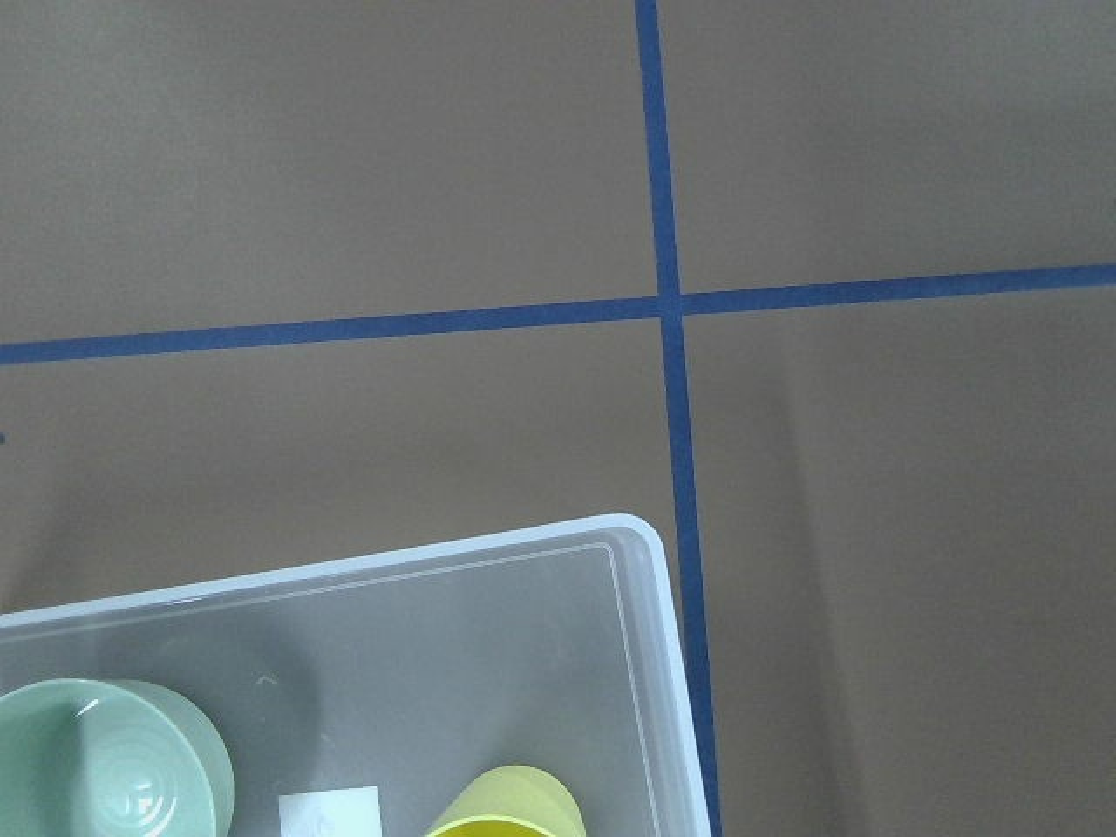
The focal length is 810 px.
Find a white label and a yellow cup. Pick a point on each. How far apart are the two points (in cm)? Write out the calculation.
White label: pixel (326, 811), depth ≈ 35.7 cm
Yellow cup: pixel (513, 801), depth ≈ 29.5 cm
Difference across the image ≈ 9.2 cm
Depth difference = 35.7 − 29.5 = 6.2 cm
Total distance = √(difference across the image² + depth difference²) = √(9.2² + 6.2²) = 11.1 cm
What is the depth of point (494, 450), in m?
0.37
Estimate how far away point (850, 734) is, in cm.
35.2
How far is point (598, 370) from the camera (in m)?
0.37
